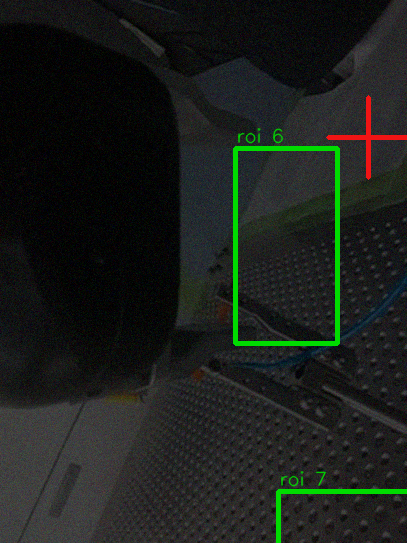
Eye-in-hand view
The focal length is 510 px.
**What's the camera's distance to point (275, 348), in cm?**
roughly 50.6 cm

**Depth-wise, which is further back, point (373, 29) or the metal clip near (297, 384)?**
point (373, 29)

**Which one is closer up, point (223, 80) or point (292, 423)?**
point (292, 423)

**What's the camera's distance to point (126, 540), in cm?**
roughly 63.5 cm

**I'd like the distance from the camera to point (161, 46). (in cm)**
roughly 130.2 cm

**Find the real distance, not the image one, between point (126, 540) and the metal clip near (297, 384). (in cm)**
roughly 54.3 cm

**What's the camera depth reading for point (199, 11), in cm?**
roughly 84.5 cm

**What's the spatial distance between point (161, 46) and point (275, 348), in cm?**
roughly 103.5 cm

